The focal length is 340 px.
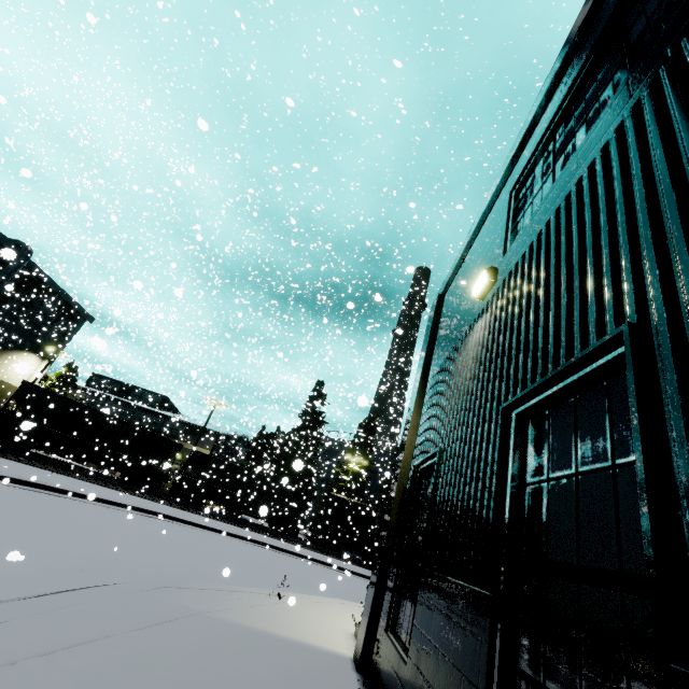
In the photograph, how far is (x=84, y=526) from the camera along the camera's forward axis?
397 inches

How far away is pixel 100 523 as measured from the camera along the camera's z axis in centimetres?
1133

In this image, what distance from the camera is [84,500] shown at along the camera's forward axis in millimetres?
14539

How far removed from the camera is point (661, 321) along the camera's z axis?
1.79 m

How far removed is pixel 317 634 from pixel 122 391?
158ft

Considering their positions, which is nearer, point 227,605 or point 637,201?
point 637,201

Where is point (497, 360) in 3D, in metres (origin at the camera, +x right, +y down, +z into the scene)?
(1.75, 0.18, 3.92)

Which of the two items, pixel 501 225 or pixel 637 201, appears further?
pixel 501 225

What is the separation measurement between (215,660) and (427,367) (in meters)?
6.08

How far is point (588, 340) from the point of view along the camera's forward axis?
2.36 m

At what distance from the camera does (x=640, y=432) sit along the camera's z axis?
1.66 m

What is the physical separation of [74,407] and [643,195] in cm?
3274

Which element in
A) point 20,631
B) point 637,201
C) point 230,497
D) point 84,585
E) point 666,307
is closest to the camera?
point 666,307

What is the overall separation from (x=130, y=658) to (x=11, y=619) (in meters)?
1.27

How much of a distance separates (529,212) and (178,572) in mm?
10955

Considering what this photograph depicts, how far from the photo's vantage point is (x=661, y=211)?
203 centimetres

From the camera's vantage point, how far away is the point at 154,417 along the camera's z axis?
135 feet

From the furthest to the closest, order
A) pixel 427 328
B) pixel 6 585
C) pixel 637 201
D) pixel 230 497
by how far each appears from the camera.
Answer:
pixel 230 497
pixel 427 328
pixel 6 585
pixel 637 201

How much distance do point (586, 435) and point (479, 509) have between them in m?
1.36

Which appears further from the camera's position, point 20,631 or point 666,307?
point 20,631

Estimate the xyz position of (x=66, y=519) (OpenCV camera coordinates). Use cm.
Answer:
(-827, 520, 1024)

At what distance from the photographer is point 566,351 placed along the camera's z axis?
2584mm

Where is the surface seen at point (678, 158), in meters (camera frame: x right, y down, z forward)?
(1.96, -1.09, 2.02)
